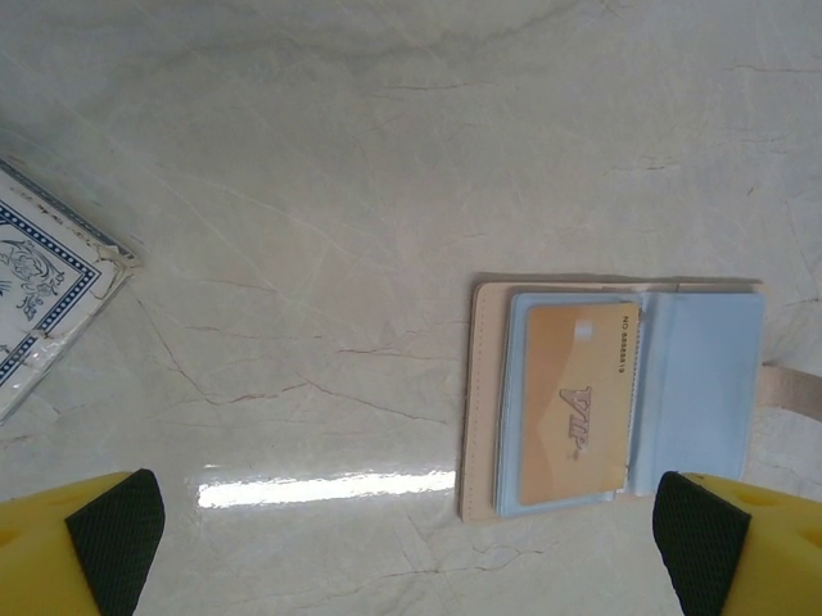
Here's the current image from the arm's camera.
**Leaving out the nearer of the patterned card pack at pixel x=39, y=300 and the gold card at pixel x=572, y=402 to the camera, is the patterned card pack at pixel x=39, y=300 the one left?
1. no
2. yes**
1

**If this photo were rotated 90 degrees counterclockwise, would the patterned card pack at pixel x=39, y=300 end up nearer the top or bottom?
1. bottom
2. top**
1

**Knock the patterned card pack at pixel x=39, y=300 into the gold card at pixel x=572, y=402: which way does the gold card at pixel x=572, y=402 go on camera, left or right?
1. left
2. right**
2

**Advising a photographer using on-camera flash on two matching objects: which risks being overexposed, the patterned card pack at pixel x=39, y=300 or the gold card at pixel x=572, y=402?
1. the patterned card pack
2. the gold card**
1

